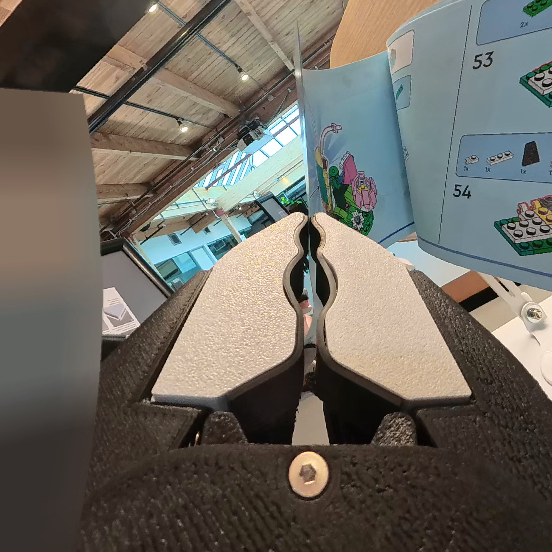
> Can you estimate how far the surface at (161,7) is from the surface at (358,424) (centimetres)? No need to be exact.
417 cm
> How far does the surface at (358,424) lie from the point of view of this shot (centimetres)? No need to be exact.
7 cm
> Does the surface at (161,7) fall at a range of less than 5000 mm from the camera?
yes
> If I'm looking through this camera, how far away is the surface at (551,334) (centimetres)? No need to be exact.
30 cm
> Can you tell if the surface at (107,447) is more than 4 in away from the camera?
no
